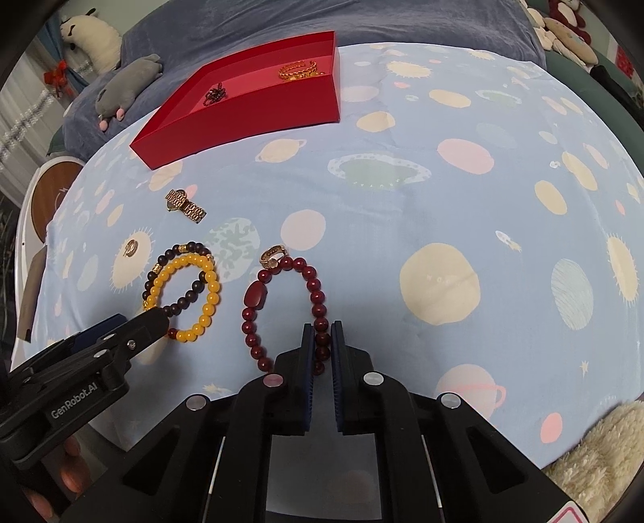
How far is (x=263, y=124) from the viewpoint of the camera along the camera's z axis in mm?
203

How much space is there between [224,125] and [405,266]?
20.9 cm

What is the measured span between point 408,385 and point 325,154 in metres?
0.17

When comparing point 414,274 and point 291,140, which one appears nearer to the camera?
point 414,274

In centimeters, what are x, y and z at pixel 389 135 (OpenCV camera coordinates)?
(5.5, -11.3, 18.1)

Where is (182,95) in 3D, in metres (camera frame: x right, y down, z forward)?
(-0.218, -0.273, 0.270)

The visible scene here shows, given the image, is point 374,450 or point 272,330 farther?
point 272,330

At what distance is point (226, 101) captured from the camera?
17.3cm

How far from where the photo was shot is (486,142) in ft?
0.53

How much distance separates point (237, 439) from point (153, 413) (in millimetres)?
130

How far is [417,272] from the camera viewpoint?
0.430ft

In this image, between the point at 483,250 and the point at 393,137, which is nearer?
the point at 483,250

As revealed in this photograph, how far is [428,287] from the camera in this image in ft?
0.41

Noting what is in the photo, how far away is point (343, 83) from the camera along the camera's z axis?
9.41 inches

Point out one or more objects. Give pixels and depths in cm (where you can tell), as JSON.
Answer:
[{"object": "red box", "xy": [258, 113], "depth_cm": 19.0}, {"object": "dark red bracelet", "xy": [312, 296]}, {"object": "blue planet-print sheet", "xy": [403, 209], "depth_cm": 14.9}]

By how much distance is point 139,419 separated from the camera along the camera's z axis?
0.398 ft

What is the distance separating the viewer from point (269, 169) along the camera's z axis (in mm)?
188

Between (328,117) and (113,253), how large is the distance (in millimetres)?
259
